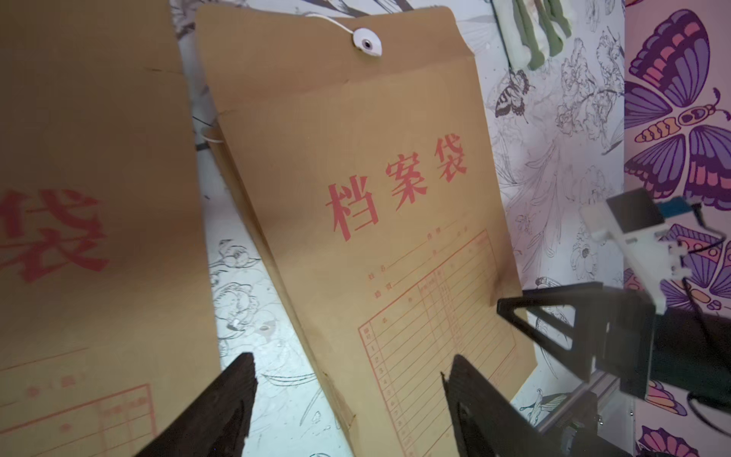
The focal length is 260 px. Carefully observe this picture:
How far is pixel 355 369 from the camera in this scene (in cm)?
19.8

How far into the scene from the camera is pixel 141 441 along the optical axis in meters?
0.14

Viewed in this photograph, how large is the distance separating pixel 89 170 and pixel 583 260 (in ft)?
1.87

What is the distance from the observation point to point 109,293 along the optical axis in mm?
130

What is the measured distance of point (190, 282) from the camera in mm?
147

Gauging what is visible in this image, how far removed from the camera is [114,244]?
13.0 centimetres

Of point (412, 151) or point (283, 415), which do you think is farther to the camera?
point (412, 151)

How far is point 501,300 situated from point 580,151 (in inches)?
11.48

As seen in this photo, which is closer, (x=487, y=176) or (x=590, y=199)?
(x=487, y=176)

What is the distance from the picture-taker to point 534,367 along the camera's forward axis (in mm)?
328

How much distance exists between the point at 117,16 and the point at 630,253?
14.86 inches

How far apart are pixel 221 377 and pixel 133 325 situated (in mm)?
93

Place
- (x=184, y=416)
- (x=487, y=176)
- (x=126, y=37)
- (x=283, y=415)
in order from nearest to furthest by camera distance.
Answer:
(x=184, y=416), (x=126, y=37), (x=283, y=415), (x=487, y=176)

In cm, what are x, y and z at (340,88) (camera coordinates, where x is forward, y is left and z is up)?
(18.7, 1.0, 9.2)

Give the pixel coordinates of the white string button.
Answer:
(367,43)

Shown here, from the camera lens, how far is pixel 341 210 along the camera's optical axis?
7.43 inches

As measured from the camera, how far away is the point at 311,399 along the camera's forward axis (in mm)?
184

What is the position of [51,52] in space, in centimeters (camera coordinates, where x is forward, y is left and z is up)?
(11.6, 13.7, 7.3)
